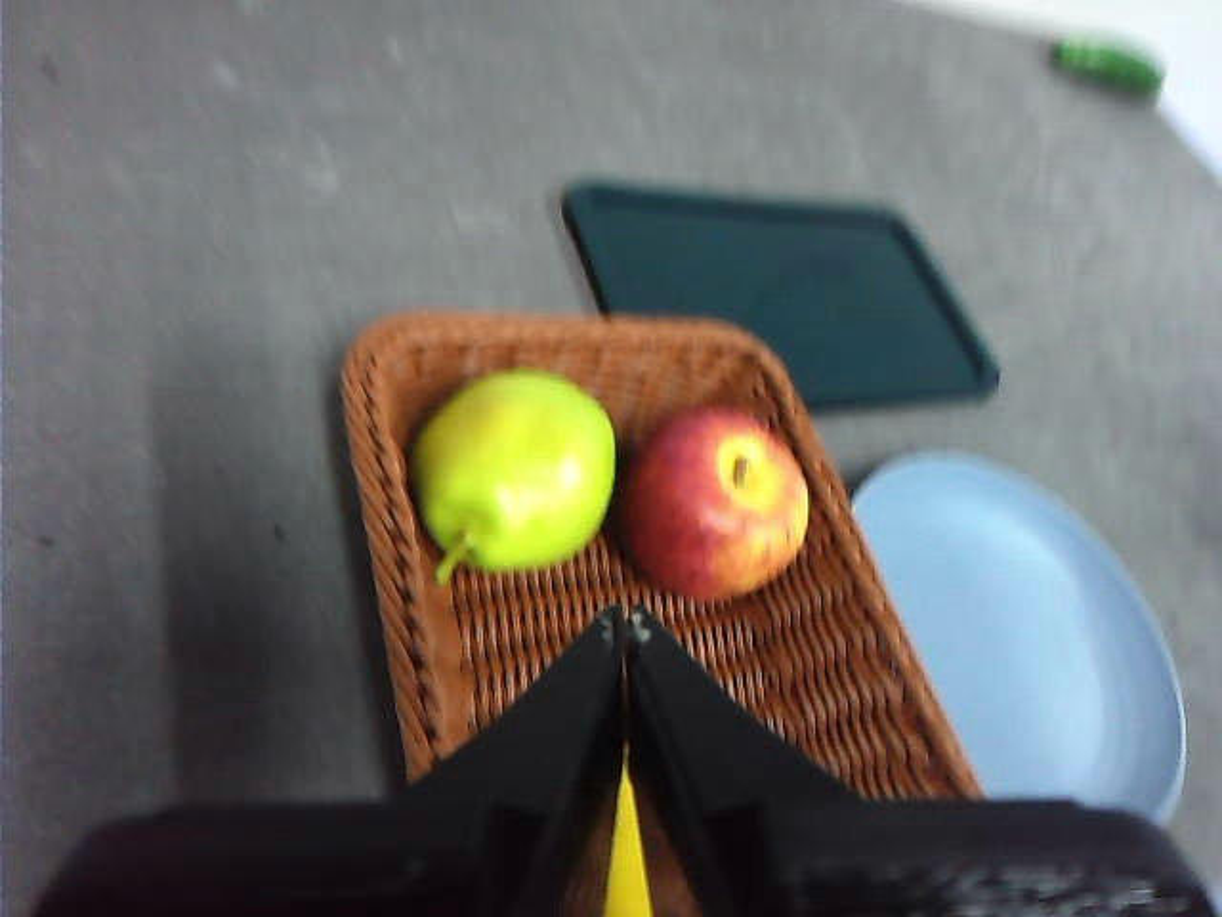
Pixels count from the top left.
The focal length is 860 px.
> If someone viewed this photo upside down, would the basket weave look lower than the green apple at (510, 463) to them?
No
> Reading the image from left to right, which do you come to first, the basket weave or the green apple?
The green apple
> Which half of the picture would contain the basket weave, right or left, after a flip that keeps the top and bottom edges where they are?
Left
